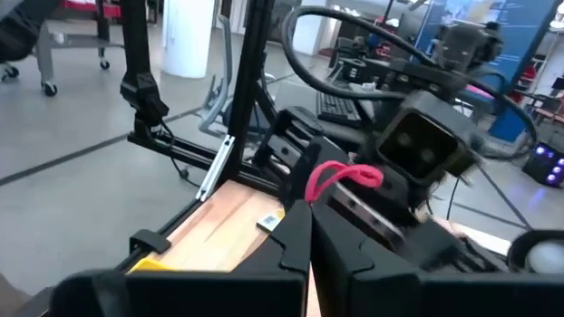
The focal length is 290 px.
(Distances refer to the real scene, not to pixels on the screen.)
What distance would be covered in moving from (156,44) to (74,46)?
5.595ft

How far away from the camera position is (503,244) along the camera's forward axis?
691mm

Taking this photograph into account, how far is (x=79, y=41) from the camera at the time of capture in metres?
3.160

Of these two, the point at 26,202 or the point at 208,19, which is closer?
the point at 26,202

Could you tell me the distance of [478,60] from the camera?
0.408 metres

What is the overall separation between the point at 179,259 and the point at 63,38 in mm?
3676

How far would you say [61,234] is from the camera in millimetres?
1422

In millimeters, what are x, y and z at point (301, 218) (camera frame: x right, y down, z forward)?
(6, 18, 86)

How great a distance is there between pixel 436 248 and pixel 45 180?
7.073 feet

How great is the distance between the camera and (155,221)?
5.416 ft

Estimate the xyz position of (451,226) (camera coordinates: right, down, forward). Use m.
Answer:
(0.413, 0.167, 0.716)

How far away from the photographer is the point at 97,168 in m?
1.956

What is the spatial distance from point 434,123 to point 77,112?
3.089 m

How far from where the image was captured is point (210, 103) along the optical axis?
194.5cm

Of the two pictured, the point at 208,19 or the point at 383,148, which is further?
the point at 208,19

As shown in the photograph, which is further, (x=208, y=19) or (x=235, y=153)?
(x=208, y=19)

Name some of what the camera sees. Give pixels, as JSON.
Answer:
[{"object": "red rubber band", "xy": [343, 175]}]

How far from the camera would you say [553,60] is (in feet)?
14.388
